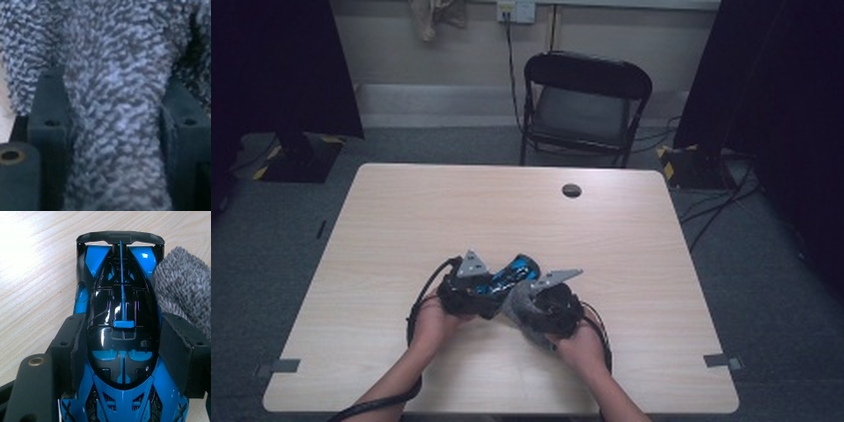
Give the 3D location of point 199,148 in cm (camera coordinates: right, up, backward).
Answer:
(1.7, -0.8, -7.2)

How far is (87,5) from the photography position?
8.0cm

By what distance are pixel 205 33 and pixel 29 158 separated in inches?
1.71

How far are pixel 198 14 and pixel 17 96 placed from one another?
0.160 feet

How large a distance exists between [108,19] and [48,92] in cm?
2.1

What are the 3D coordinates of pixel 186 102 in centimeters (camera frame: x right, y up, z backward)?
(1.6, 0.1, -7.7)

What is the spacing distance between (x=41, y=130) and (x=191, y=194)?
0.102 ft

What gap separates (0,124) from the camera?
12.6 cm

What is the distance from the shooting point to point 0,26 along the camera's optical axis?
9.1 cm

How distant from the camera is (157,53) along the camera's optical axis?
7.5cm

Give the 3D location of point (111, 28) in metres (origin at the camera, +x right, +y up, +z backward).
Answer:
(0.001, 0.016, -0.075)

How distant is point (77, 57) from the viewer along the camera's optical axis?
0.265ft

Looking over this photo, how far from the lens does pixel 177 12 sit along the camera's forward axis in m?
0.073

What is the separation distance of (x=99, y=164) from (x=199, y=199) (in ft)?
0.066

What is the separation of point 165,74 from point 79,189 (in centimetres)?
2.9

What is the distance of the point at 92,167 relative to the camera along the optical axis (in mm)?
71

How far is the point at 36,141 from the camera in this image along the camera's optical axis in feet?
0.232

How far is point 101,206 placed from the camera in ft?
0.225
